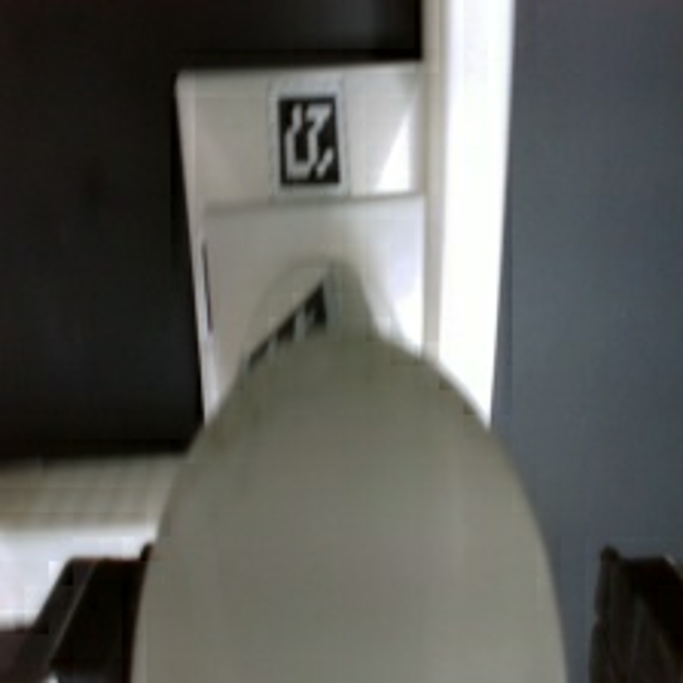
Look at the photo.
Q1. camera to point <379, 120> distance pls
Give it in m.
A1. 0.165 m

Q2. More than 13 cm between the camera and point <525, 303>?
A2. yes

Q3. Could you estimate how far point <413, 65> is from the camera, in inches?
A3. 6.6 in

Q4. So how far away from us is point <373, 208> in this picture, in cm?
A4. 12.2 cm

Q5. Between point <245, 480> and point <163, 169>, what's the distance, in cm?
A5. 12.8 cm

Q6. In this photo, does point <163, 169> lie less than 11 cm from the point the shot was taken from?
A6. no

